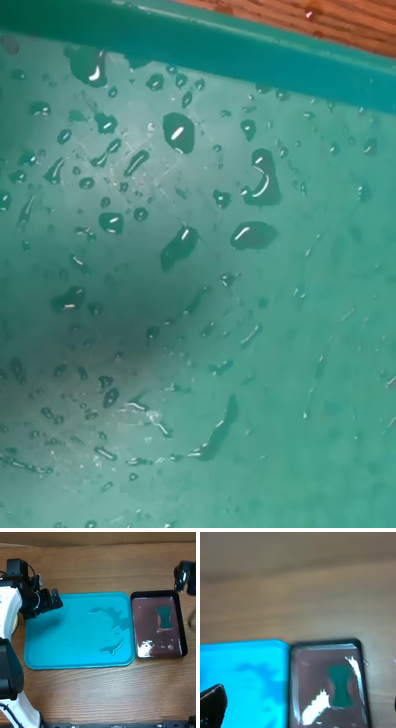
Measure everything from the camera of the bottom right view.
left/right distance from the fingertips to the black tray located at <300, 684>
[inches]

Best guess: 1.0 inches to the left.

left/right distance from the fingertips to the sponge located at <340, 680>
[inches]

Best guess: 2.9 inches to the right.

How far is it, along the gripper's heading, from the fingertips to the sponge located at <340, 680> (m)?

Still 0.275 metres.

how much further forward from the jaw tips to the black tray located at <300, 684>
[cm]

28.1 centimetres or so.

